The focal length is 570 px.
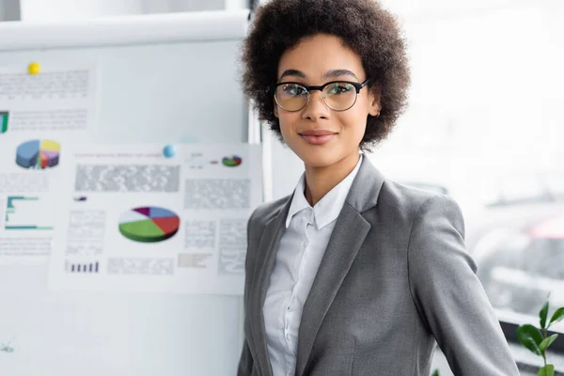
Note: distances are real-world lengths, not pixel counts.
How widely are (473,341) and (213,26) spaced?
892 mm

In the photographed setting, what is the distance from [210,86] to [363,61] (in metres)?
0.47

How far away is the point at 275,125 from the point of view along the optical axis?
1.20 m

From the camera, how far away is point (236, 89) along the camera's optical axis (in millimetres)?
1324

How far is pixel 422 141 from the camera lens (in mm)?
1783

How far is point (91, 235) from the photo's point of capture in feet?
4.28

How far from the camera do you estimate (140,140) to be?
1.33 m

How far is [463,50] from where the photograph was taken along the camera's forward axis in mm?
1709

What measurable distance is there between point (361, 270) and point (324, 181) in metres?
0.19

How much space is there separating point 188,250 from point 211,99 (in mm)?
357

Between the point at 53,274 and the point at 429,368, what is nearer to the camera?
the point at 429,368

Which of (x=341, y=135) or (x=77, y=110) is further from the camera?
(x=77, y=110)

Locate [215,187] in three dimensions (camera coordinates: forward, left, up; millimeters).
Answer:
(1300, 152, 1)

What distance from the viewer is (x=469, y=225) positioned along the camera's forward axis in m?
1.73

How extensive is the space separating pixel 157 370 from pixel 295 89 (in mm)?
702

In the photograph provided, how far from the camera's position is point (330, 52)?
94 centimetres

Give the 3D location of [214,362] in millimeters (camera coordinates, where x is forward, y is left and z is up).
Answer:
(1246, 148, -384)

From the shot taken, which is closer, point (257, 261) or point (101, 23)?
point (257, 261)

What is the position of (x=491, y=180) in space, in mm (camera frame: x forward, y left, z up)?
(1692, -626, 21)

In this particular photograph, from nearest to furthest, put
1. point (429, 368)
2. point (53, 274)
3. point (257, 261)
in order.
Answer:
1. point (429, 368)
2. point (257, 261)
3. point (53, 274)

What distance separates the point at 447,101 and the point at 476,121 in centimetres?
10

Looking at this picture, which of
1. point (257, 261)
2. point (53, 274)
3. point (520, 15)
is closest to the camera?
point (257, 261)

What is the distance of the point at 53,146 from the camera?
4.46 feet
